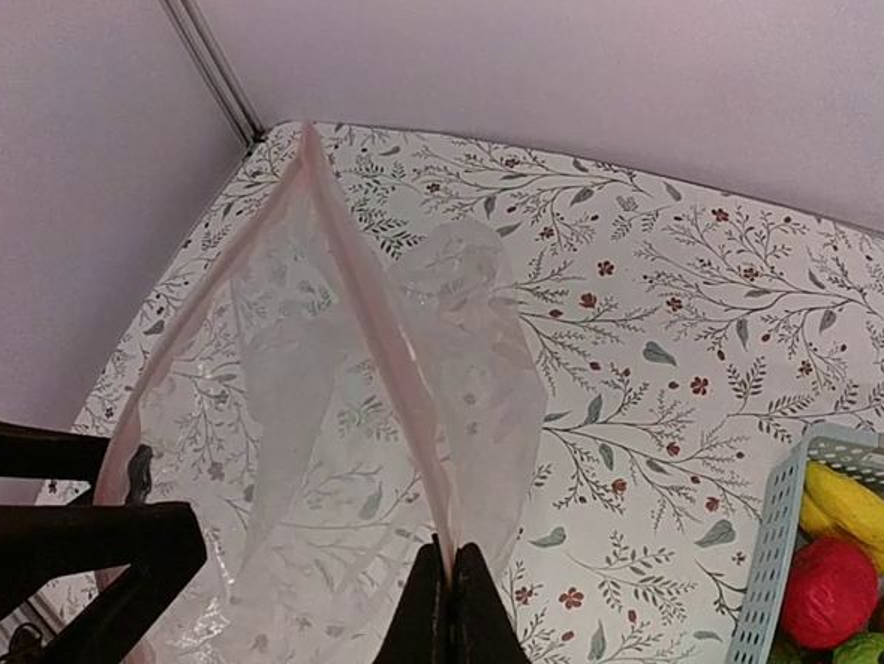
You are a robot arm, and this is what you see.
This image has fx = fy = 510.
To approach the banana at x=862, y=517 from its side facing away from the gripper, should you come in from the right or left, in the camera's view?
Right.
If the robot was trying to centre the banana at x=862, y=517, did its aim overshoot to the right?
No.
